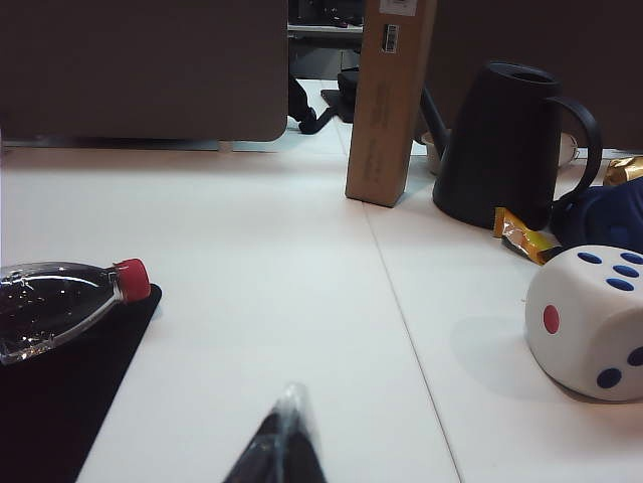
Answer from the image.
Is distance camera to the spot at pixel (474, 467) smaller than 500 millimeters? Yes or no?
yes

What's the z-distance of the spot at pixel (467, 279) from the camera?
Roughly 443 millimeters.

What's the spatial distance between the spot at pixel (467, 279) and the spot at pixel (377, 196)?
That's roughly 186 millimeters.

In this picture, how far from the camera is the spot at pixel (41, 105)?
683 millimeters.

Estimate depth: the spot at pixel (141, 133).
It's 716 millimeters away.

